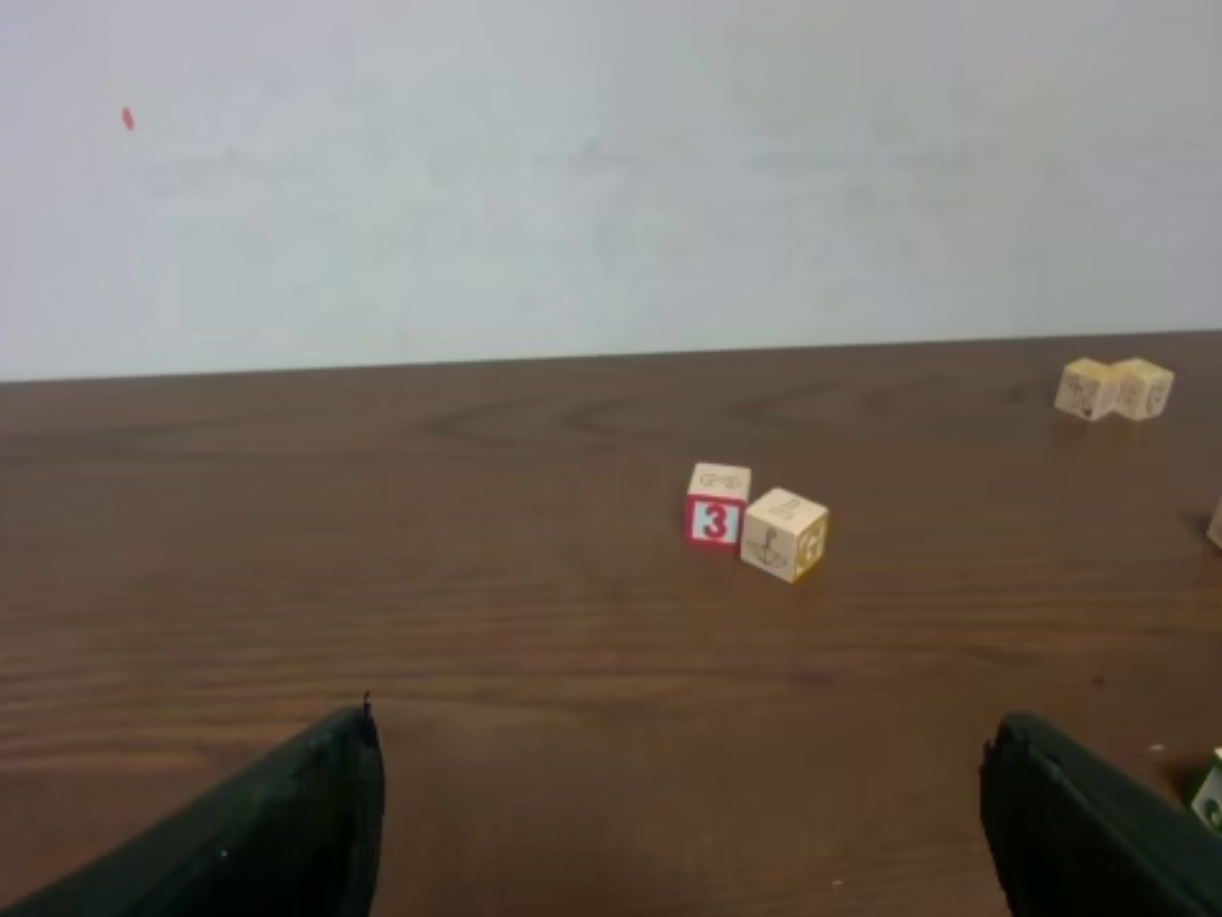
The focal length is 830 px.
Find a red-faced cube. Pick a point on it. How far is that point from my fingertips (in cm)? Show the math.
Where the fingertips would meet: pixel (678, 752), depth ≈ 9.5 cm
Red-faced cube: pixel (721, 485), depth ≈ 41.0 cm
Ahead = object depth − fingertip depth = 41.0 − 9.5 = 31.5 cm
Right of the fingertips ≈ 1.8 cm
Down from the fingertips ≈ -2.1 cm
Total distance = √(ahead² + right² + down²) = √(31.5² + 1.8² + (-2.1)²) = 31.6 cm
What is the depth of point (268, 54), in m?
0.488
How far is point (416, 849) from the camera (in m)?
0.268
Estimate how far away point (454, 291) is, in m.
0.577
